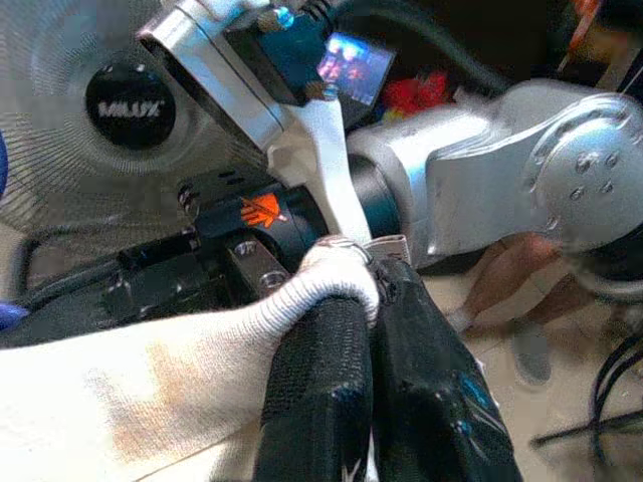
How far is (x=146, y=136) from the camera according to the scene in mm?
514

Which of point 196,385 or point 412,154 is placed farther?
point 412,154

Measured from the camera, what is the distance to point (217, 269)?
5.34 inches

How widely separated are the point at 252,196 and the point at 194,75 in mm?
45

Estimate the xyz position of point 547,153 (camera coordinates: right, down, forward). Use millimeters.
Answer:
(88, -37, 158)

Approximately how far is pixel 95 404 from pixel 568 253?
0.206 metres

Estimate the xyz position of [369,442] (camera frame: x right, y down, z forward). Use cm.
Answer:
(0.7, 3.1, 6.4)

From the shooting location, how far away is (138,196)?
22.59 inches

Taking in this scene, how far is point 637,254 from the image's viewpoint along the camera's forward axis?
0.604 feet

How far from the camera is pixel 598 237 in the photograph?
0.183 meters

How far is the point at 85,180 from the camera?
52.5cm

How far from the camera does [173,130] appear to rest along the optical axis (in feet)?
1.723

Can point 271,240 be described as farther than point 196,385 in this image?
Yes

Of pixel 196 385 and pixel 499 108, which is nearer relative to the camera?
pixel 196 385

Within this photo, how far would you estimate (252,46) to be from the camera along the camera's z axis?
4.26 inches

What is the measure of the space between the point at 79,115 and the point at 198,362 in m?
0.502

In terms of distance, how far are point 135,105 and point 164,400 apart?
493 millimetres

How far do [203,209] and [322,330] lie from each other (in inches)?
3.42

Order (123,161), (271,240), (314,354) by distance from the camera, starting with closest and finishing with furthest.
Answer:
(314,354) < (271,240) < (123,161)

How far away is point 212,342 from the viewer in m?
0.080

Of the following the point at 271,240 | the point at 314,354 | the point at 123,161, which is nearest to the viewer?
the point at 314,354

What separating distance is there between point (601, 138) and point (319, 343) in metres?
0.151

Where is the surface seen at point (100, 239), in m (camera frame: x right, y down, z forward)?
(-0.333, -0.010, 0.609)
